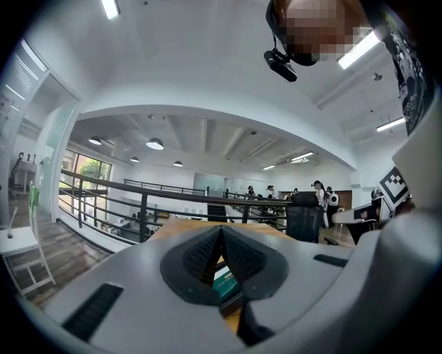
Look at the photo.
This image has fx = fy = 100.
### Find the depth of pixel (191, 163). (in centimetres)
640.6

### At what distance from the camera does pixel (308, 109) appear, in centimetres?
182.7

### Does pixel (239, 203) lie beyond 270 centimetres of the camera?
No.

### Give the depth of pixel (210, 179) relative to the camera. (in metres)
6.861

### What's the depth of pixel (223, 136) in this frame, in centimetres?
490.9

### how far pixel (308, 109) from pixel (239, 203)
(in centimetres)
280.4

